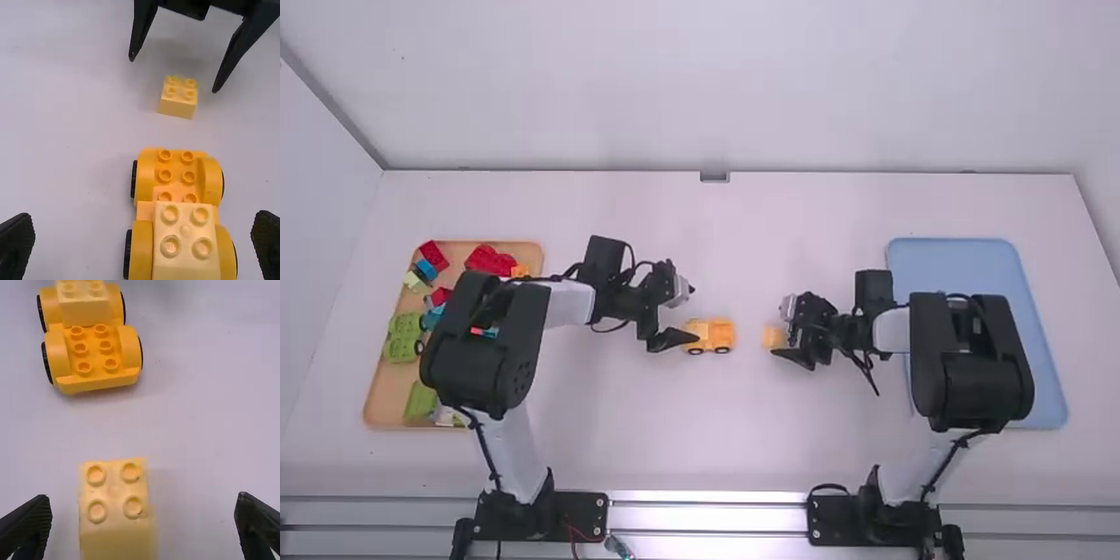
With respect to the fingers, the pale yellow block seen at [185, 265] is located on the right.
